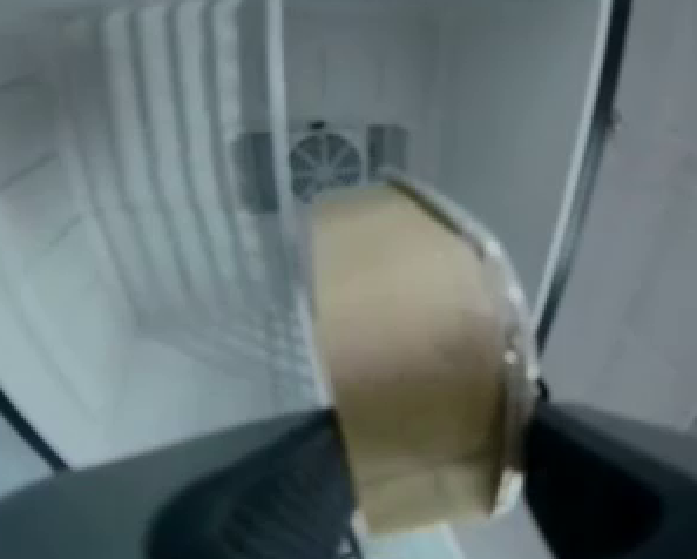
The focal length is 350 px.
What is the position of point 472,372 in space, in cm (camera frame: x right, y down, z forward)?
(2.9, 2.3, 8.1)

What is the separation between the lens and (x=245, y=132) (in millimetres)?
340

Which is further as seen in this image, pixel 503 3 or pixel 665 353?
pixel 665 353

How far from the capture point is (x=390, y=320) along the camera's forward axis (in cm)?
8.3

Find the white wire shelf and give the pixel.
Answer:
(186, 219)

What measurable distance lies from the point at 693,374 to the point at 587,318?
1078mm

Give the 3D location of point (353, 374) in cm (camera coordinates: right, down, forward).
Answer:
(0.1, 2.2, 8.2)

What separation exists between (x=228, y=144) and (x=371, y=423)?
334mm

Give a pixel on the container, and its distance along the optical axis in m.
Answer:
(411, 351), 0.081 m

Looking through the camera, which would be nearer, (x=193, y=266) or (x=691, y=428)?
(x=193, y=266)

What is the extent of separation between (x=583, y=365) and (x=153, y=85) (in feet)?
12.027

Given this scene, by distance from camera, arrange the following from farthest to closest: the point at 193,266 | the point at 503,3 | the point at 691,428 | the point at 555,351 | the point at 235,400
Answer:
1. the point at 555,351
2. the point at 691,428
3. the point at 193,266
4. the point at 235,400
5. the point at 503,3

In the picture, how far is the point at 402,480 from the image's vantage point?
0.088 m

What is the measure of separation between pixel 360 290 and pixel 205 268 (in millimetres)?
365

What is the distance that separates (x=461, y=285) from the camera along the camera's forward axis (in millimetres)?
84

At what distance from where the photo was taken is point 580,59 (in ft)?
0.546

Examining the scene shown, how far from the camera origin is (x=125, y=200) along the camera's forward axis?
0.350m

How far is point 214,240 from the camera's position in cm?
39.6

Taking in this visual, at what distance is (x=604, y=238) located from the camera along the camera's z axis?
2386mm
